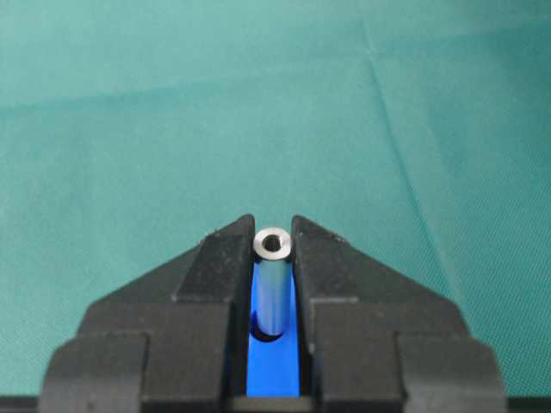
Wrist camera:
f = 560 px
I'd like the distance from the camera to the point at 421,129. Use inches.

Approximately 11.6 inches.

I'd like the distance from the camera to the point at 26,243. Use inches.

Approximately 10.6 inches.

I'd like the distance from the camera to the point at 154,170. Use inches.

Approximately 11.3 inches.

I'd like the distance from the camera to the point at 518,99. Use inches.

Approximately 12.0 inches.

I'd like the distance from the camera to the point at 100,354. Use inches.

Approximately 3.2 inches.

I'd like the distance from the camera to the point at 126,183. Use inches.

Approximately 11.2 inches.

